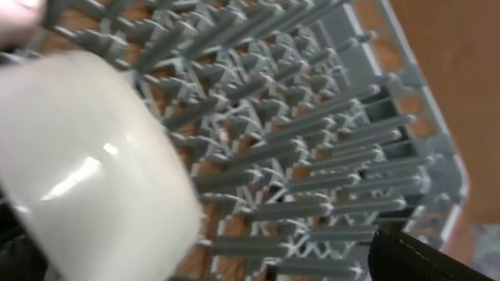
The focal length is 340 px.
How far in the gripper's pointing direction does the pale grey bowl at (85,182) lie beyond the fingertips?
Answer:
0.6cm
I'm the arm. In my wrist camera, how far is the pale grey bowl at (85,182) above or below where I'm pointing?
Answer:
Up: 1.6cm
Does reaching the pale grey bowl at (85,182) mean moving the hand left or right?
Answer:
Left
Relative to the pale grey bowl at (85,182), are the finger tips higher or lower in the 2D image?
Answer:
Lower
